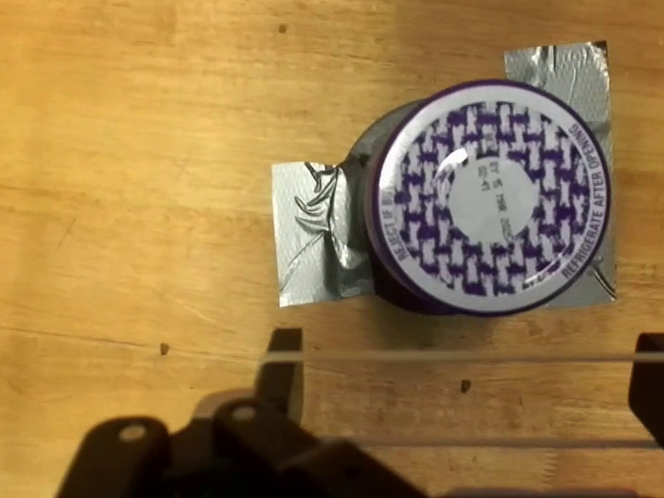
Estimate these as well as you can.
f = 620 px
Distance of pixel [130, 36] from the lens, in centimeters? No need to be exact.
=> 31 centimeters
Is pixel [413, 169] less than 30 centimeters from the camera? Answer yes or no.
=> yes
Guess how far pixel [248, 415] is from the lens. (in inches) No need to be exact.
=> 4 inches
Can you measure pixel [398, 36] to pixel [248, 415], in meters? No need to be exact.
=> 0.24 meters
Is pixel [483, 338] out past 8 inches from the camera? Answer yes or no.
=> yes
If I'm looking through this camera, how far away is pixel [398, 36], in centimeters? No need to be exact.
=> 30 centimeters
